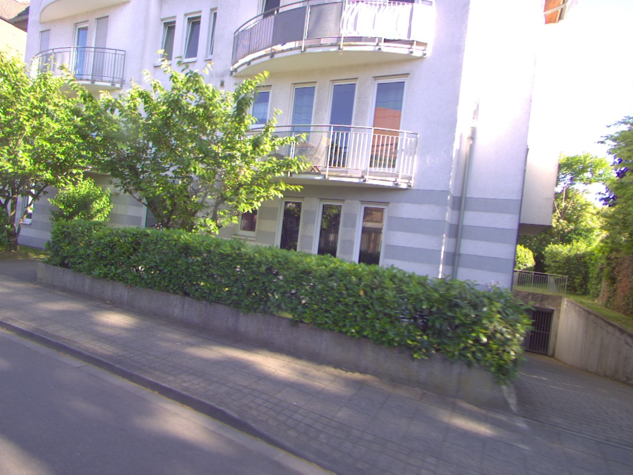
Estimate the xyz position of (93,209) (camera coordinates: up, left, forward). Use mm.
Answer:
(790, 6479, 11048)

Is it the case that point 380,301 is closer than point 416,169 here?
Yes

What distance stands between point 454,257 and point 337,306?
16.6 feet

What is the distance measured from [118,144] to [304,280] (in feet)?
17.0

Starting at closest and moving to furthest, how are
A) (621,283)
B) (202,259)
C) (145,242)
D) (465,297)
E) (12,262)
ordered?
1. (465,297)
2. (202,259)
3. (145,242)
4. (12,262)
5. (621,283)

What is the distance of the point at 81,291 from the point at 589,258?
21043 mm

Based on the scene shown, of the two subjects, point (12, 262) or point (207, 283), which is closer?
point (207, 283)

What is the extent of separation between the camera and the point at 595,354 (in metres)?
12.8

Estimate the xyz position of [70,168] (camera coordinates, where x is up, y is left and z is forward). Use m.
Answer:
(2.02, 7.51, 11.60)

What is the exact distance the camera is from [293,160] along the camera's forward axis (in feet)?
28.1

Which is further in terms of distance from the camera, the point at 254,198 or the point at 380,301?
the point at 254,198

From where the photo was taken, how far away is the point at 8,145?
31.2 ft

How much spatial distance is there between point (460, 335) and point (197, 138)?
208 inches

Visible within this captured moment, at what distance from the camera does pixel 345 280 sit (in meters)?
4.67

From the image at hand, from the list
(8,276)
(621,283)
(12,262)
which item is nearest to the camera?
(8,276)

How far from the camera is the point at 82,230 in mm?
6842

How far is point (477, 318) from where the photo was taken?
422 centimetres

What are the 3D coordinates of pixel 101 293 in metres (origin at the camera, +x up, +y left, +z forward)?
(-0.91, 3.62, 6.39)

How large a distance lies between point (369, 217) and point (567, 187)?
87.1 feet

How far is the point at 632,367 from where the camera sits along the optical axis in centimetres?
942

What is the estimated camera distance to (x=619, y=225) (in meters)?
13.3

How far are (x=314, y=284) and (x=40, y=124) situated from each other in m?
9.67

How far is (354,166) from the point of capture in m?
9.14
